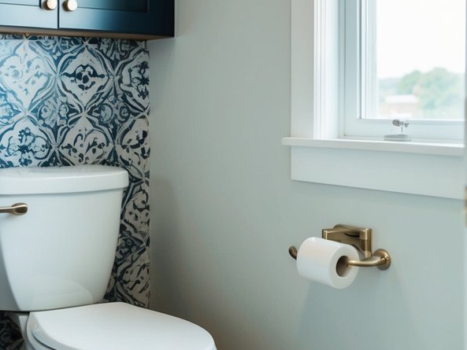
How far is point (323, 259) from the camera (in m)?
1.697
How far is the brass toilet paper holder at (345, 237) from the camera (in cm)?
173.9
